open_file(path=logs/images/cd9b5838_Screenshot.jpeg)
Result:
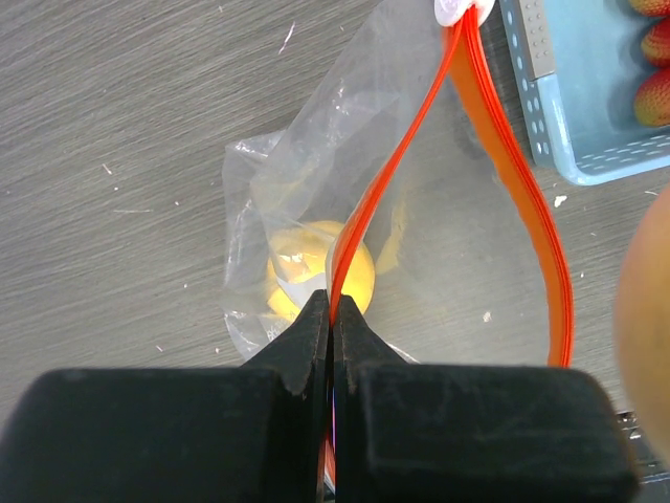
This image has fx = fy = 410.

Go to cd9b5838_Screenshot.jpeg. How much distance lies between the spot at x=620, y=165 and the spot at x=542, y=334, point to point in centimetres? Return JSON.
{"answer_cm": 16}
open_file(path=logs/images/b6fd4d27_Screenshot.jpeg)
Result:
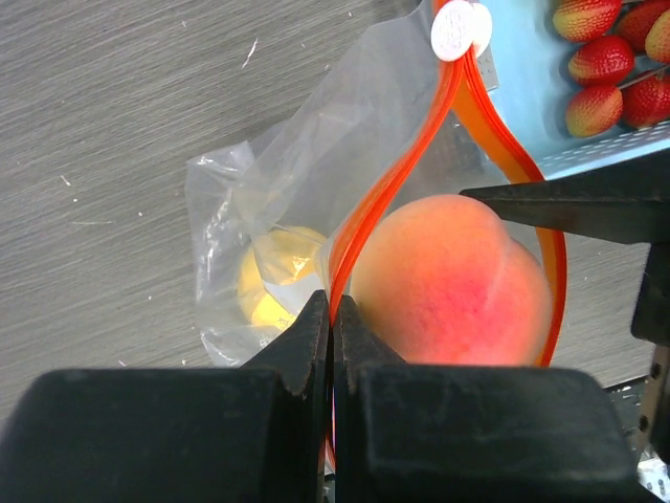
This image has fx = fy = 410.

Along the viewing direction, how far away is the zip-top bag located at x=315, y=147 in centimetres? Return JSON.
{"answer_cm": 34}
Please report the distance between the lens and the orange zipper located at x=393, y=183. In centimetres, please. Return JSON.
{"answer_cm": 13}
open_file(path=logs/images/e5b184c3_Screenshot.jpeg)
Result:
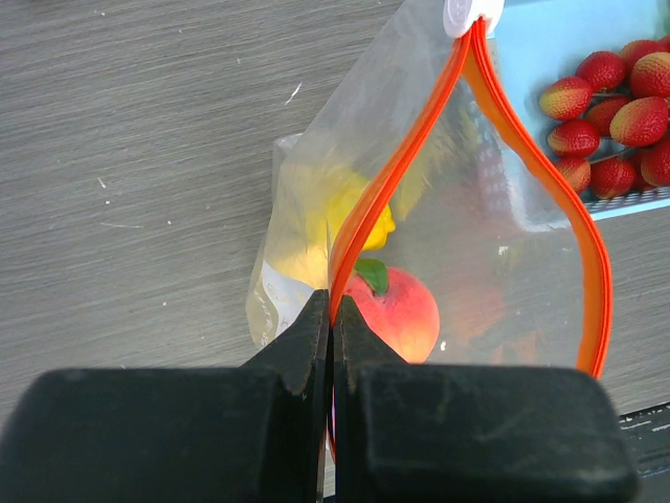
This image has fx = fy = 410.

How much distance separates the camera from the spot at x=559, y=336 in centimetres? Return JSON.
{"answer_cm": 40}
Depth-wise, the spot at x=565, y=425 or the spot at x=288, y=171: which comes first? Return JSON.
{"answer": "spot at x=565, y=425"}
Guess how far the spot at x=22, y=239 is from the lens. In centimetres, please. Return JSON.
{"answer_cm": 35}
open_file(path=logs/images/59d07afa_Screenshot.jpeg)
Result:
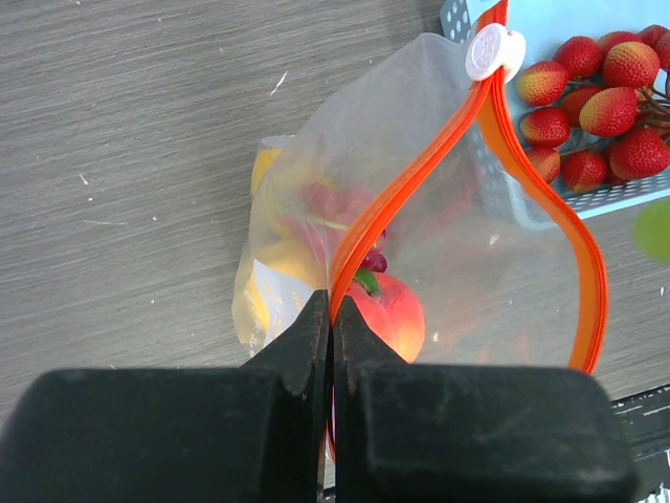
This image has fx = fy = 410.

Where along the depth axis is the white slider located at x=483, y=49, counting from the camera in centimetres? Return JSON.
{"answer_cm": 12}
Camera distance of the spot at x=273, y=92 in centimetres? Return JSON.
{"answer_cm": 36}
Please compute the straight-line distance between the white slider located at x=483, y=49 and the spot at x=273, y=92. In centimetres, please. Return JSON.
{"answer_cm": 27}
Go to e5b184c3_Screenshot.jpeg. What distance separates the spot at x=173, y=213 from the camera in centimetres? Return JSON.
{"answer_cm": 36}
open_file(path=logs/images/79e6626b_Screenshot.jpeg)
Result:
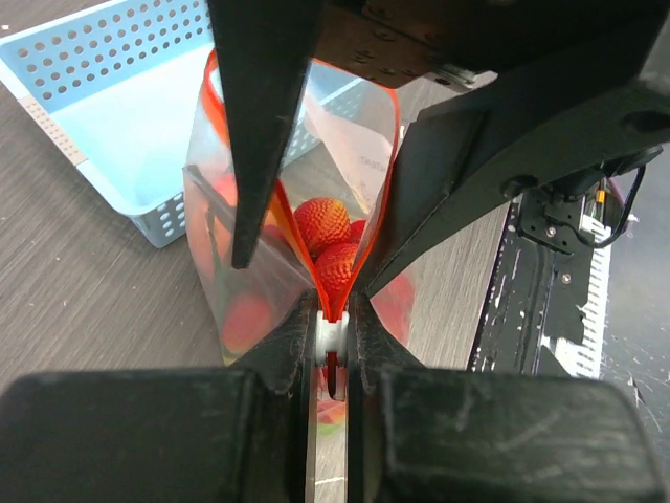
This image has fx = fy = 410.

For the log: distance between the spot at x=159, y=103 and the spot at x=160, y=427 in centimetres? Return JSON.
{"answer_cm": 48}
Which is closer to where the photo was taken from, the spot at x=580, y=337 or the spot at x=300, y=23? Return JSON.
{"answer": "spot at x=300, y=23"}
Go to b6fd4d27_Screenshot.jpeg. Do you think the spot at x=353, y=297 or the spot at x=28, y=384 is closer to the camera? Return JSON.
{"answer": "spot at x=353, y=297"}
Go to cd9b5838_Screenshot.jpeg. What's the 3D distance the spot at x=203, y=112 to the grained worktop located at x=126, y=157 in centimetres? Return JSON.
{"answer_cm": 8}
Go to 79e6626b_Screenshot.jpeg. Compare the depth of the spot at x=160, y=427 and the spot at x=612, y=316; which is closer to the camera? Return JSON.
{"answer": "spot at x=160, y=427"}
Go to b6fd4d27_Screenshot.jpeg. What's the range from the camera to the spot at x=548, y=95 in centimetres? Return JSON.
{"answer_cm": 32}
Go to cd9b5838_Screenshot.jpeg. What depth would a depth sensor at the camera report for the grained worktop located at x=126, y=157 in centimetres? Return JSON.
{"answer_cm": 34}
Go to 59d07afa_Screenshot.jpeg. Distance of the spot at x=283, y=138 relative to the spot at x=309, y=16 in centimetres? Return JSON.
{"answer_cm": 11}
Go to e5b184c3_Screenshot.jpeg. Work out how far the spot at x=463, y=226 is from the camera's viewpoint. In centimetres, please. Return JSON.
{"answer_cm": 38}
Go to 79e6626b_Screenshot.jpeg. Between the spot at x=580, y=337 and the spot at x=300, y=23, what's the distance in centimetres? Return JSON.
{"answer_cm": 45}
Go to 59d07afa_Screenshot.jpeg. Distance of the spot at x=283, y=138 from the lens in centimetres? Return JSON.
{"answer_cm": 36}
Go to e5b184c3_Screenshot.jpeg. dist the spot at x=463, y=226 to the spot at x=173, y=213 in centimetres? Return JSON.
{"answer_cm": 26}
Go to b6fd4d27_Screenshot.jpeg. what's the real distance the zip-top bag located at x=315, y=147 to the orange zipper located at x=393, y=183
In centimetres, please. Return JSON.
{"answer_cm": 22}
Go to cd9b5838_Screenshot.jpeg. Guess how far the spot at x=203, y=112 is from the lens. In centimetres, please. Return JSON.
{"answer_cm": 33}
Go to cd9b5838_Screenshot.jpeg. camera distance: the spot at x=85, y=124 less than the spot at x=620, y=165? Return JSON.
{"answer": false}
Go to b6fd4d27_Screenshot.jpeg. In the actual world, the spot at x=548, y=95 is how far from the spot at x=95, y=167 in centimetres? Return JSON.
{"answer_cm": 37}
